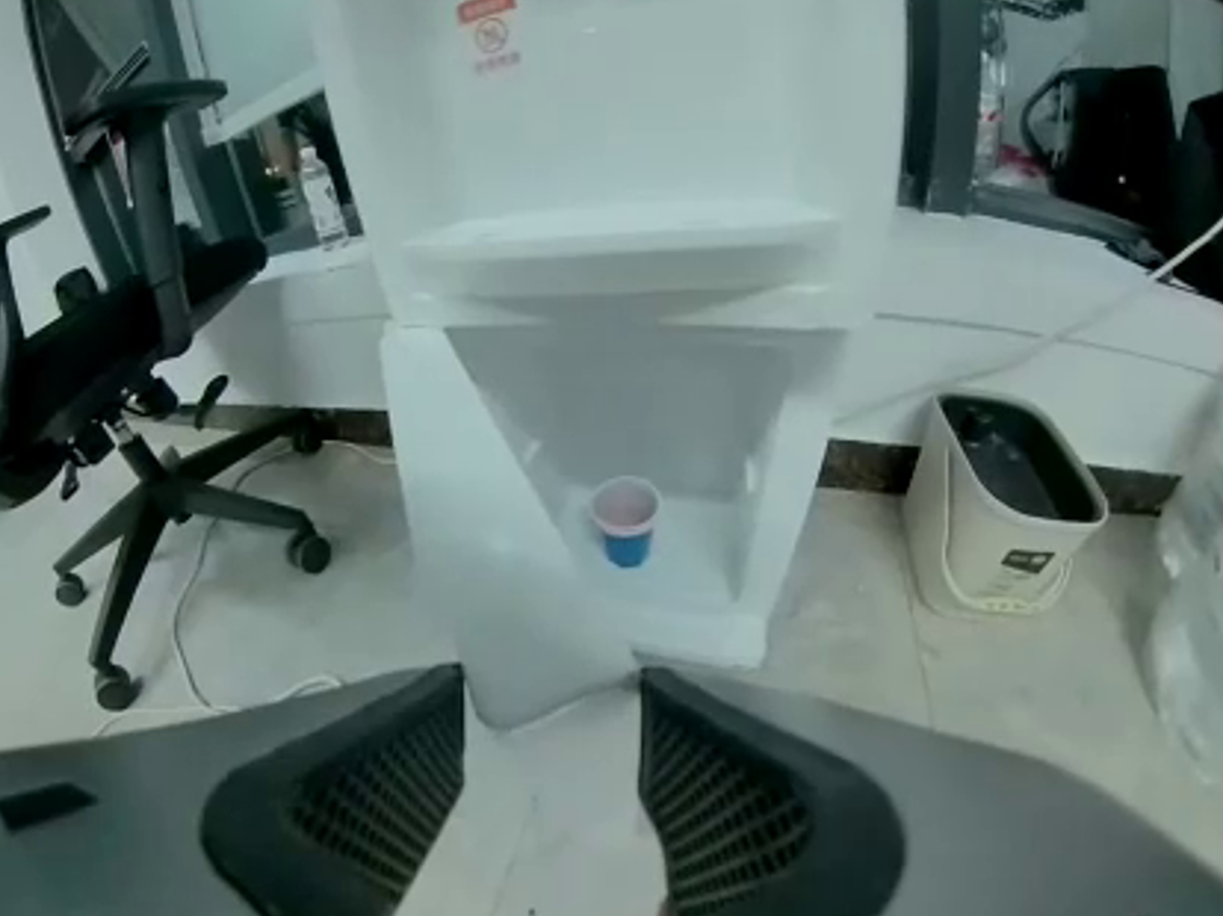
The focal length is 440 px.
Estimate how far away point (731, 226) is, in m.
0.17
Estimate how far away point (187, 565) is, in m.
0.66
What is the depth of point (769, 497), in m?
0.32
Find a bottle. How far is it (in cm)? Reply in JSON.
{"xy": [317, 190], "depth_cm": 78.1}
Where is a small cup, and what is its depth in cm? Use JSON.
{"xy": [627, 503], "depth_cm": 45.6}
